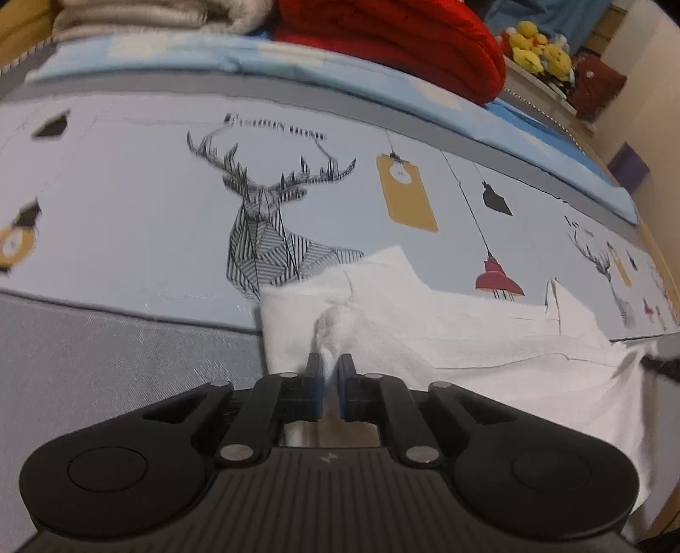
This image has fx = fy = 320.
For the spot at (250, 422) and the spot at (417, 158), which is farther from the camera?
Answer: The spot at (417, 158)
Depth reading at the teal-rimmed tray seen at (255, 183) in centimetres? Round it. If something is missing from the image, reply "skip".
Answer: skip
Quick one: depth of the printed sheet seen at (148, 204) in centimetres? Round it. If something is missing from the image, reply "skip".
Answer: Roughly 23 cm
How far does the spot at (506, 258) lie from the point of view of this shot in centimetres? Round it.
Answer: Roughly 35 cm
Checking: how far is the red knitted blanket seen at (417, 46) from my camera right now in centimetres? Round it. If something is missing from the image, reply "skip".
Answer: Roughly 53 cm
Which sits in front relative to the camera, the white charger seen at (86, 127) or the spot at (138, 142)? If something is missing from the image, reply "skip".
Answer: skip
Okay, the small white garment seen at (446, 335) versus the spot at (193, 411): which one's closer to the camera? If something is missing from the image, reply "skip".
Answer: The spot at (193, 411)
